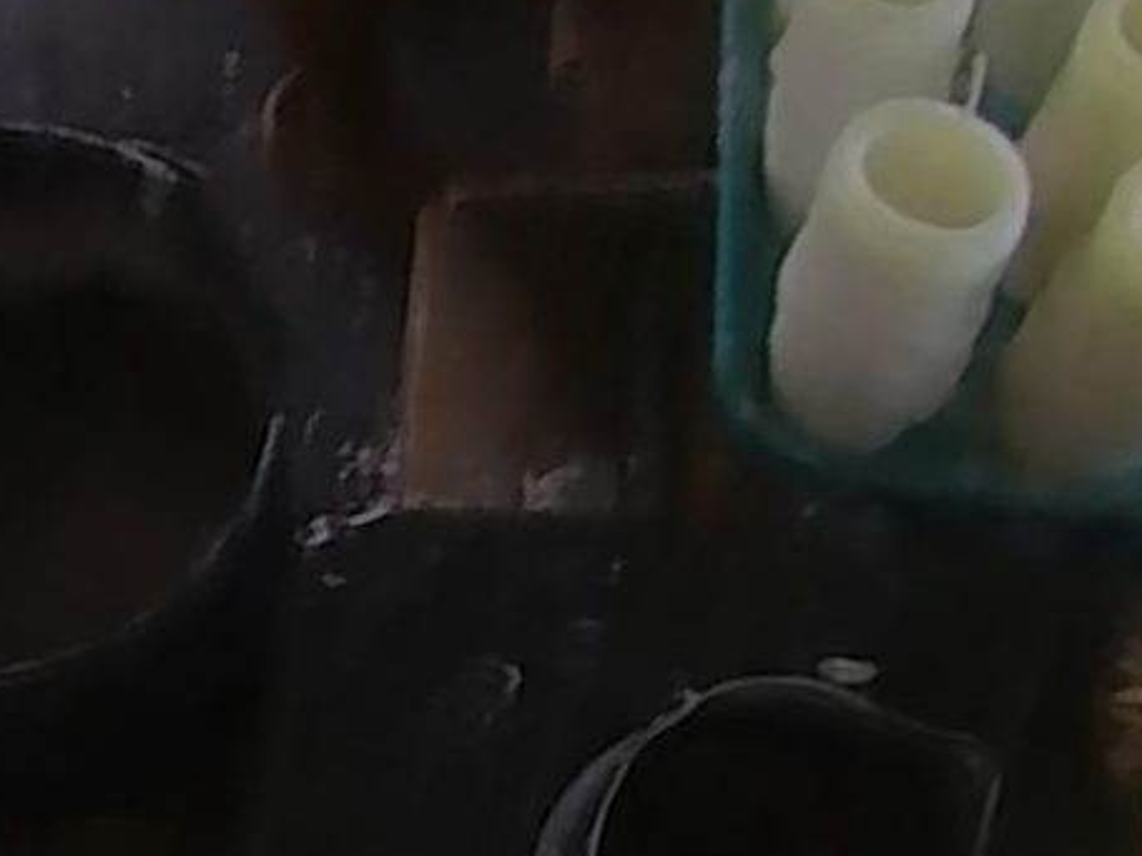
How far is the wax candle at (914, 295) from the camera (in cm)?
49.2
